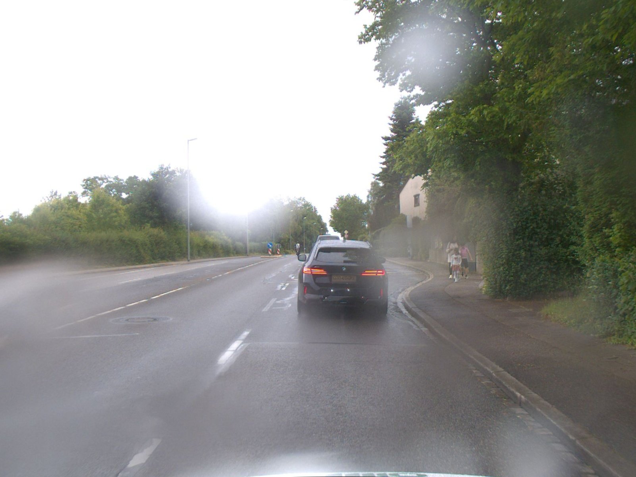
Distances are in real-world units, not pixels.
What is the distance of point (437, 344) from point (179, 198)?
48197 millimetres

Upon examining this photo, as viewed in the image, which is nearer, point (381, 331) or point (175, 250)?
point (381, 331)

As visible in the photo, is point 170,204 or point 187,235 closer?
point 170,204

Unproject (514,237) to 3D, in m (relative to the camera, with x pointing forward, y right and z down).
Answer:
(14.34, 4.44, -0.02)

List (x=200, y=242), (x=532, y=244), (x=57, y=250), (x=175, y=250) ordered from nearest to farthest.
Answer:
(x=532, y=244)
(x=57, y=250)
(x=175, y=250)
(x=200, y=242)

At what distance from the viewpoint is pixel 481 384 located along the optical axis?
699 centimetres

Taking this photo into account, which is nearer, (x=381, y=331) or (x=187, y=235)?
(x=381, y=331)

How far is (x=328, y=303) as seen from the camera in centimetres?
1222

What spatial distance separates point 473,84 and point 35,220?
34.3m

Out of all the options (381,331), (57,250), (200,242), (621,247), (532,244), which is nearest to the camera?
(621,247)

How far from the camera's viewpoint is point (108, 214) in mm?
46785

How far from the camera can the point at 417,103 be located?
1648 centimetres

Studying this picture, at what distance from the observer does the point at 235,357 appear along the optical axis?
8436 millimetres

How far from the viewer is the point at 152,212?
55.5m

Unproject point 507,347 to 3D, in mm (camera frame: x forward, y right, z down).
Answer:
(8675, 2592, 1418)

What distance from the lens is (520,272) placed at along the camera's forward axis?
14365mm

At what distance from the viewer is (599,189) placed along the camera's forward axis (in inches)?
358

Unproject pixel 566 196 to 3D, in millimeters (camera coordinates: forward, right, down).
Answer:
(15719, 6169, -992)

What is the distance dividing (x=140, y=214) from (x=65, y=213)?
13.9 m

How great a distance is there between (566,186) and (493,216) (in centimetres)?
221

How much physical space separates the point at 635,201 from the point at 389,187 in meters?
70.1

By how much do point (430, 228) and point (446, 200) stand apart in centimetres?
1453

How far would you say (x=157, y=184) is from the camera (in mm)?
55229
